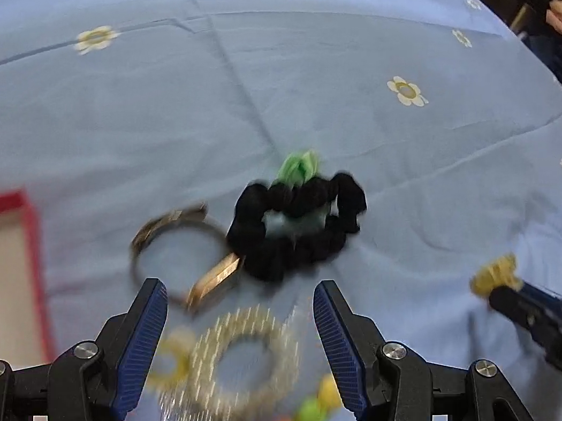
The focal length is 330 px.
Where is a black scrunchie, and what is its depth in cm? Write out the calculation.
Pixel: (268, 258)
Opposite edges: (292, 186), (301, 267)
Size in the image = √((301 - 292)² + (267 - 186)²) = 81 px
True size ≈ 4.6 cm
Depth = focal length × true size / size in the image = 330 × 4.6 / 81 = 18.7 cm
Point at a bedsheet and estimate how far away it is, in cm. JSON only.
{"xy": [135, 74], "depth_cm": 25.9}
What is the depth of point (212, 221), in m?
0.200
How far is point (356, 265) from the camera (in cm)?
20.0
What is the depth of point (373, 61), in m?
0.326
